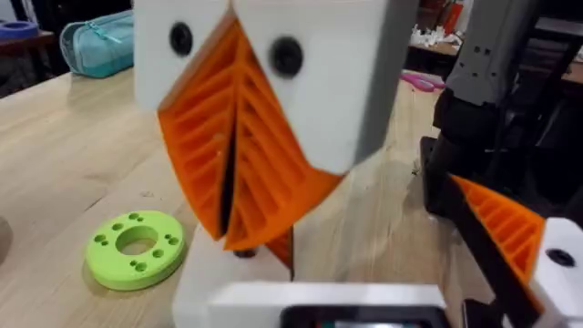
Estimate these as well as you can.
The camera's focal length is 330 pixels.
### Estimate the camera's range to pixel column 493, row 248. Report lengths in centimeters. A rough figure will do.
Approximately 18 centimeters

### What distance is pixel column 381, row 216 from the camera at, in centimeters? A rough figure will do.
Approximately 41 centimeters

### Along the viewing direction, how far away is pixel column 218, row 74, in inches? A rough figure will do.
Approximately 5 inches

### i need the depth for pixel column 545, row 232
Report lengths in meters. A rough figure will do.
Approximately 0.18 meters

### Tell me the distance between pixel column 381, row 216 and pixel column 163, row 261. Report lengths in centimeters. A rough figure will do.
Approximately 25 centimeters

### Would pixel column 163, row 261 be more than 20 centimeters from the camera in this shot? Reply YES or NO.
YES

